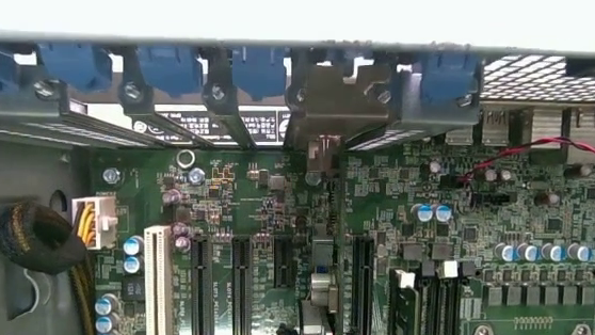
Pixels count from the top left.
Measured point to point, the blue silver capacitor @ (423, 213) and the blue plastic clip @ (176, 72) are 15.3 cm apart.
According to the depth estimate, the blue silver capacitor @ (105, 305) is 20.5 cm from the camera.
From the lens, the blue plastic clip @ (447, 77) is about 9.3 cm away.
